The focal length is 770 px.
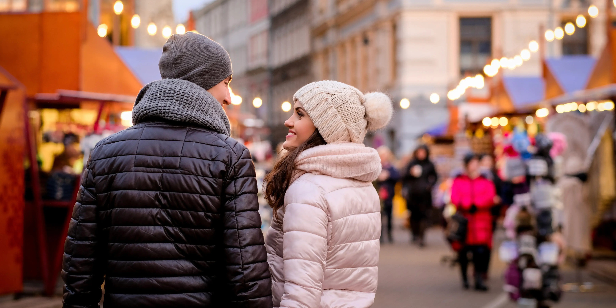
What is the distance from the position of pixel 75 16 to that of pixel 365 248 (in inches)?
330

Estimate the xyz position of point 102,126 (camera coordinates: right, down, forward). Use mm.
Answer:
(-3174, -429, 11930)

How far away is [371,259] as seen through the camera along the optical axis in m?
3.27

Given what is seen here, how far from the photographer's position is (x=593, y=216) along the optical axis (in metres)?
12.6

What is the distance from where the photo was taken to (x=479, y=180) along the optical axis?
10.8 metres

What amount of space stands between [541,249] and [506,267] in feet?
13.4

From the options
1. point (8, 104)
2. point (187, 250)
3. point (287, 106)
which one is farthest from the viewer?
point (287, 106)

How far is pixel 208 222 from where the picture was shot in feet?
9.24

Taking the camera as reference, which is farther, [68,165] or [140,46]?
[140,46]

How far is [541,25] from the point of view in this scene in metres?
19.6

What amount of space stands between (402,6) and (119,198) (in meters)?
28.3

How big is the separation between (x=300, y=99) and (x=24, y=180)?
25.0 ft

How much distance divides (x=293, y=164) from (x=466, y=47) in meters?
28.4

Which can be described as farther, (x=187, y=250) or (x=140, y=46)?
(x=140, y=46)

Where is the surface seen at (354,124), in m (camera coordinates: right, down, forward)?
(0.20, -0.13, 3.38)

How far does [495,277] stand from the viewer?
1188 centimetres

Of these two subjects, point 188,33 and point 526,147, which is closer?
point 188,33

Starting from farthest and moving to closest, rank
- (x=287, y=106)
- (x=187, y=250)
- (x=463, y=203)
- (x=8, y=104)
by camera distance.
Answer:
(x=287, y=106)
(x=463, y=203)
(x=8, y=104)
(x=187, y=250)

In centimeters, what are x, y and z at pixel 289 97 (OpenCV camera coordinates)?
(-124, -384, 5231)

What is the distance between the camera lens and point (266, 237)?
3.39 metres

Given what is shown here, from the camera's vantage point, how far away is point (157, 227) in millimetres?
2799

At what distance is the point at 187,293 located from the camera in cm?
277

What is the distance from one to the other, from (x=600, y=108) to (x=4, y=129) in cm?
864
